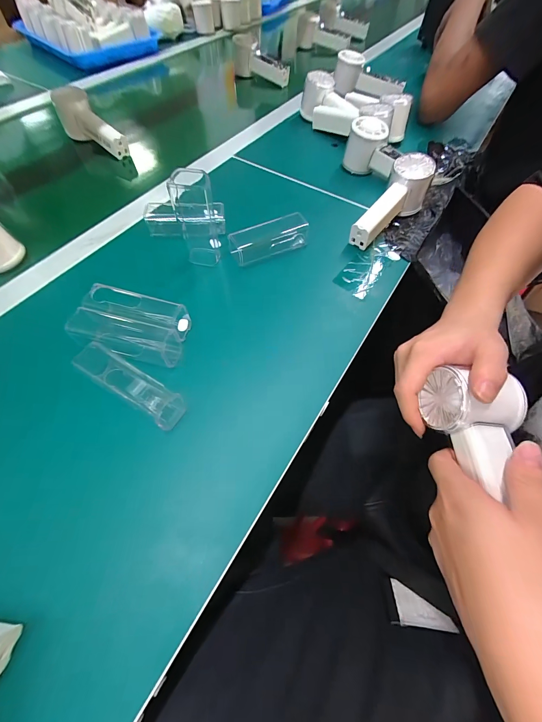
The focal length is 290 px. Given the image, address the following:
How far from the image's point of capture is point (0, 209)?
75.9 centimetres

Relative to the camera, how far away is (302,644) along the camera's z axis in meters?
0.256

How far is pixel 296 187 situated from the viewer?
1.541ft

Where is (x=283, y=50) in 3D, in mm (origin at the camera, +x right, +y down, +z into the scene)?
(51, -1266, 1164)

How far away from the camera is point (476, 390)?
203 millimetres

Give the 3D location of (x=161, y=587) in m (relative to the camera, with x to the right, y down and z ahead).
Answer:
(-0.099, 0.207, 0.260)

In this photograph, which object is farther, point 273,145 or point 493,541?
point 273,145

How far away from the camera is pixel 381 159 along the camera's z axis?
45.2cm

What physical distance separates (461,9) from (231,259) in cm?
67.6

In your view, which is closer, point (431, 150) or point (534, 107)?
point (534, 107)

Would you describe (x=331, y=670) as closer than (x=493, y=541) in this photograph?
No

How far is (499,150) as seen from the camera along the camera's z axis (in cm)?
50.9

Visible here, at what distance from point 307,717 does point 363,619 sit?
8.7cm

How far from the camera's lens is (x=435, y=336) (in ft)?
0.827

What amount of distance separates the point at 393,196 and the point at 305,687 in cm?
53.1

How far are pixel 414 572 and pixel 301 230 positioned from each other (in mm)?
417

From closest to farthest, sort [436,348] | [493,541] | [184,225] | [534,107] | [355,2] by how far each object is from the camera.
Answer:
[493,541], [436,348], [184,225], [534,107], [355,2]

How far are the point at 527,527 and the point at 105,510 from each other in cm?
34.9

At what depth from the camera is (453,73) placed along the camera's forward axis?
492 millimetres

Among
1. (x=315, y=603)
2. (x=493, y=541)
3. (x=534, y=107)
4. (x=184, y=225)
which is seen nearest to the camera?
(x=493, y=541)

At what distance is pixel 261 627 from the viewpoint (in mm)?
263

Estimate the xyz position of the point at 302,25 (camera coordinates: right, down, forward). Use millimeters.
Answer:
(89, -951, 809)

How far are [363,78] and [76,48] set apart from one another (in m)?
0.756
